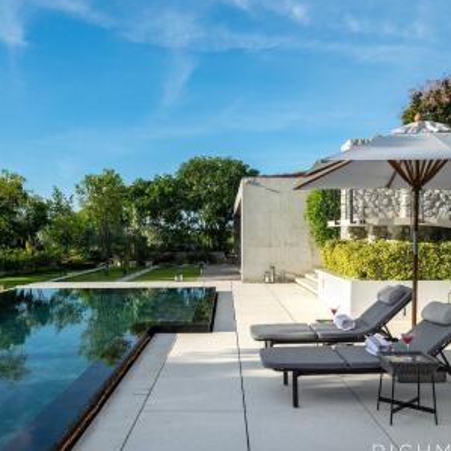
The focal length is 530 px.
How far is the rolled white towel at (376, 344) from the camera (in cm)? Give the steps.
Opposite edges: (363, 344), (391, 344)
True span ≈ 28.2 cm
Span in the image = 391 − 363 = 28 px
Distance = focal length × true span / span in the image = 530 × 28.2 / 28 = 533.8 cm
